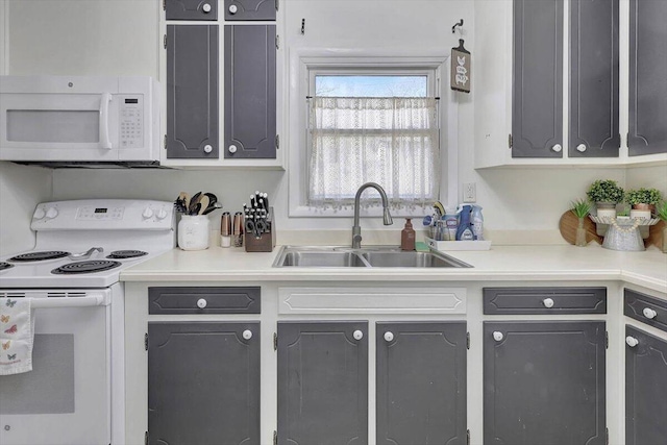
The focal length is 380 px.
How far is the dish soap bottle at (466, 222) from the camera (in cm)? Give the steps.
Edge pixels: (463, 205), (465, 239)
Real size ≈ 18.8 cm
Apparent size = √((465 - 463)² + (239 - 205)²) = 34 px
Distance = focal length × real size / apparent size = 380 × 18.8 / 34 = 210.1 cm
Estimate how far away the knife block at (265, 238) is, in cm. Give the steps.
Edge pixels: (270, 207), (270, 252)
Real size ≈ 22.5 cm
Apparent size = 252 - 207 = 45 px
Distance = focal length × real size / apparent size = 380 × 22.5 / 45 = 190.0 cm
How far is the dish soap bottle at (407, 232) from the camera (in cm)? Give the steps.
Edge pixels: (408, 218), (407, 251)
Real size ≈ 18.3 cm
Apparent size = √((408 - 407)² + (251 - 218)²) = 33 px
Distance = focal length × real size / apparent size = 380 × 18.3 / 33 = 210.7 cm
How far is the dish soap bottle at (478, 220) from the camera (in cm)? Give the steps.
Edge pixels: (477, 204), (477, 240)
Real size ≈ 19.2 cm
Apparent size = 240 - 204 = 36 px
Distance = focal length × real size / apparent size = 380 × 19.2 / 36 = 202.7 cm
